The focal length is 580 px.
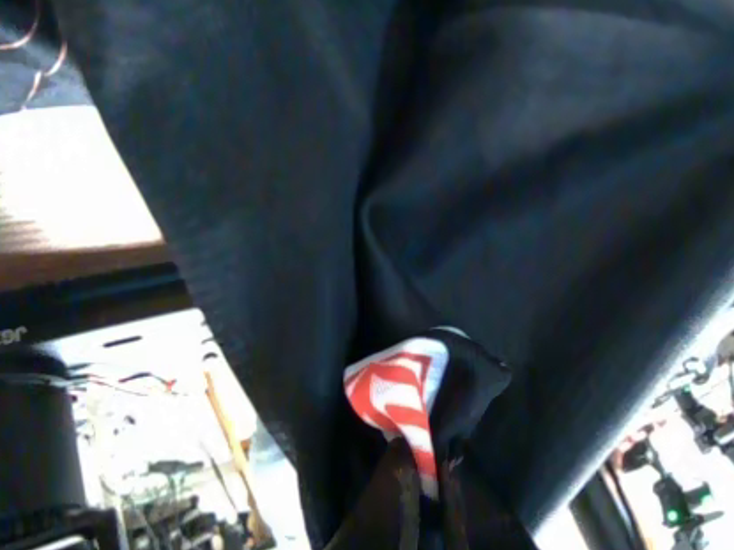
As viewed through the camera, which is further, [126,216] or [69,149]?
[126,216]

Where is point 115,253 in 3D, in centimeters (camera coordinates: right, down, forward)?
(-10.4, -0.9, 25.1)

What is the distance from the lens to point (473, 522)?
0.210 feet

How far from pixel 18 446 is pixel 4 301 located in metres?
0.057

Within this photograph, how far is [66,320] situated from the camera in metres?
0.243

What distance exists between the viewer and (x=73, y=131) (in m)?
0.191

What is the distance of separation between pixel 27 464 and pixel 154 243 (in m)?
0.100

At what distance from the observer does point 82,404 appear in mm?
255

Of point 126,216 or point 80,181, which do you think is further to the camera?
point 126,216

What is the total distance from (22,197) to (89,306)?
0.058 meters

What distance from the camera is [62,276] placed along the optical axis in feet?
0.827

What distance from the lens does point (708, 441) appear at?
5.655ft

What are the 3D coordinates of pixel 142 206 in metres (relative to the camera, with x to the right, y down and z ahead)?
(-0.086, -0.027, 0.232)

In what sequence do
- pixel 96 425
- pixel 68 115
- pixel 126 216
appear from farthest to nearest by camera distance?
pixel 96 425
pixel 126 216
pixel 68 115

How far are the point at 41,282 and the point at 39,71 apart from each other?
0.126 metres

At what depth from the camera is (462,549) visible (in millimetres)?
60

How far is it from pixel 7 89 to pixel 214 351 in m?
0.157

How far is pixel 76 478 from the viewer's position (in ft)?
0.859

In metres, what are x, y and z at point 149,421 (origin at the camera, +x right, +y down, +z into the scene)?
(-0.103, 0.070, 0.290)

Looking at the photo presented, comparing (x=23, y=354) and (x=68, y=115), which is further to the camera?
(x=23, y=354)

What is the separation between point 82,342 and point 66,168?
76mm

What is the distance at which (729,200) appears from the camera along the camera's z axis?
0.439 feet

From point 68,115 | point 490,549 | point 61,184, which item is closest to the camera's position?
point 490,549
